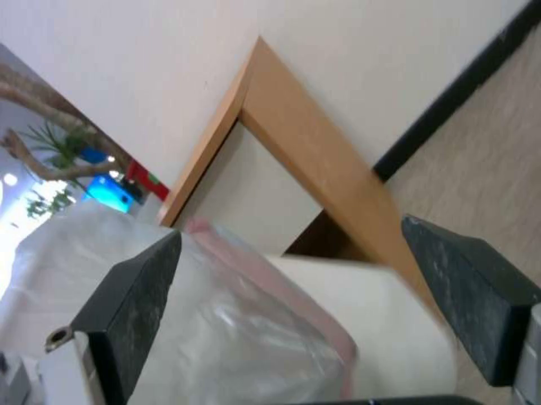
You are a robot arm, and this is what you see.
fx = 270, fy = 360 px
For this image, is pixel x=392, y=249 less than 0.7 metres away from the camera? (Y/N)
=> Y.
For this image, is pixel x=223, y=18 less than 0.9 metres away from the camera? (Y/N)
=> Y.
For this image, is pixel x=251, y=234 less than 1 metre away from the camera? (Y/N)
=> Y.
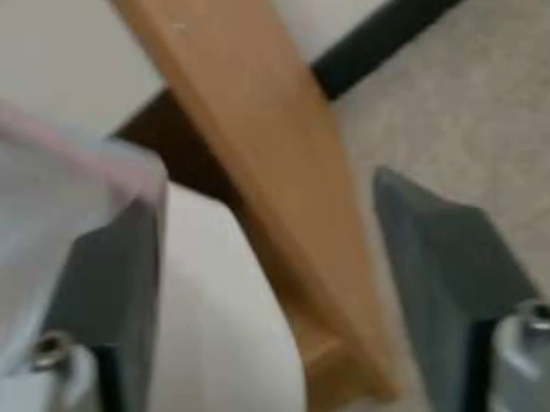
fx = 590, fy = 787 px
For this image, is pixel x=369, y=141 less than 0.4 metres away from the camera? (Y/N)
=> N.
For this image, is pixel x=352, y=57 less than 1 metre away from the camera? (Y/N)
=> Y.
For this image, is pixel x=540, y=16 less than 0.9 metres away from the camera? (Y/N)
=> Y.
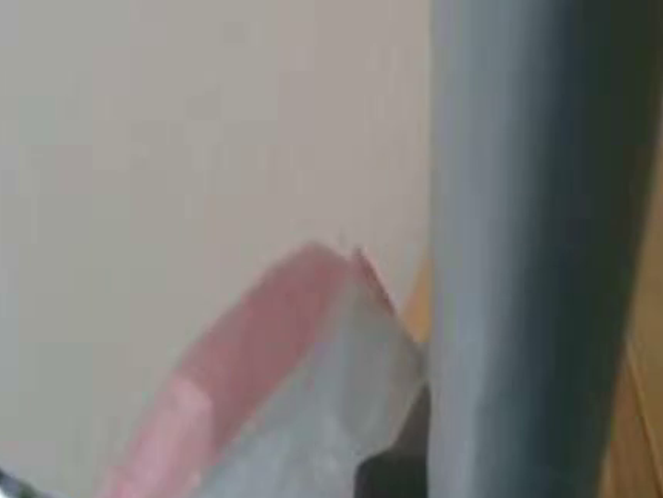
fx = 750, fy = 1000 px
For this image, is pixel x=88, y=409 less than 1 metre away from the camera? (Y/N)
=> Y.
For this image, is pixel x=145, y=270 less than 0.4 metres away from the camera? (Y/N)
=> N.
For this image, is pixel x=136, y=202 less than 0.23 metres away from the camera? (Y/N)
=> N.
